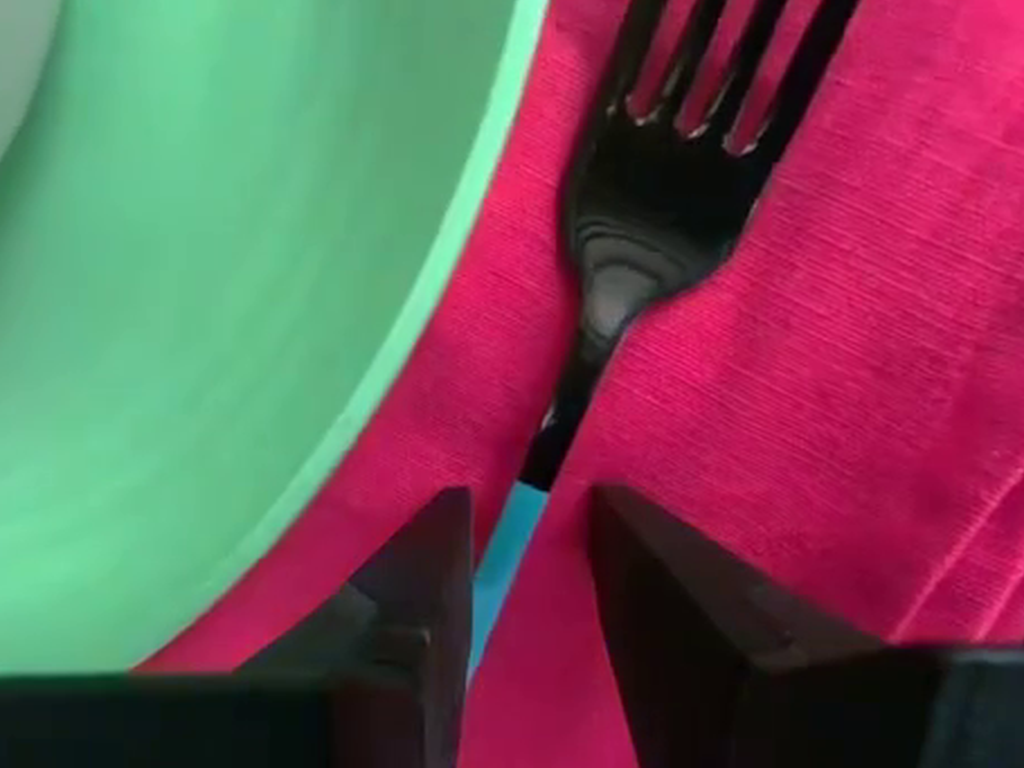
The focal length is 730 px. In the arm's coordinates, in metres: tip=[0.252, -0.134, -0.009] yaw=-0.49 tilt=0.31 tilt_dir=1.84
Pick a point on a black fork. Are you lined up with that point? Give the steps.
Black fork: pixel (651, 185)
Going straight down, the gripper lands at: (530, 513)
Offset right in the image: about 0.016 m
Offset up in the image: about 0.047 m
Image right, in the arm's axes = (cos(yaw), sin(yaw)) = (cos(-0.49), sin(-0.49)) = (0.882, -0.471)
Image up, in the arm's axes = (-sin(yaw), cos(yaw)) = (0.471, 0.882)
Move = offset right * image right + offset up * image up = 0.016 * (0.882, -0.471) + 0.047 * (0.471, 0.882) = (0.036, 0.034) m
New position = tip + move = (0.252, -0.134) + (0.036, 0.034) = (0.288, -0.100) m
Distance to move = sqrt(0.036^2 + 0.034^2) = 0.050 m
Lined up (within 0.02 m)? 0.050 >= 0.02, so no
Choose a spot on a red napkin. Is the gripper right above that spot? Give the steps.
Red napkin: pixel (899, 320)
Going straight down, the gripper lands at: (530, 513)
Offset right in the image: about 0.048 m
Offset up in the image: about 0.029 m
Image right, in the arm's axes = (cos(yaw), sin(yaw)) = (cos(-0.49), sin(-0.49)) = (0.882, -0.471)
Image up, in the arm's axes = (-sin(yaw), cos(yaw)) = (0.471, 0.882)
Move = offset right * image right + offset up * image up = 0.048 * (0.882, -0.471) + 0.029 * (0.471, 0.882) = (0.056, 0.003) m
New position = tip + move = (0.252, -0.134) + (0.056, 0.003) = (0.308, -0.131) m
Distance to move = sqrt(0.056^2 + 0.003^2) = 0.056 m
Lined up (within 0.02 m)? 0.056 >= 0.02, so no
